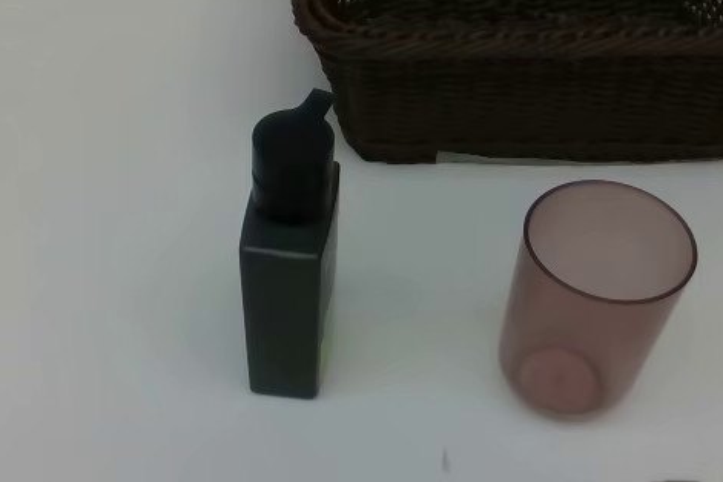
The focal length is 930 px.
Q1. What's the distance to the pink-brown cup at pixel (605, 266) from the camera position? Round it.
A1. 42 centimeters

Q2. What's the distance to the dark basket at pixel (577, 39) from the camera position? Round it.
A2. 46 centimeters

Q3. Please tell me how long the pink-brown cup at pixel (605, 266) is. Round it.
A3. 11 centimeters

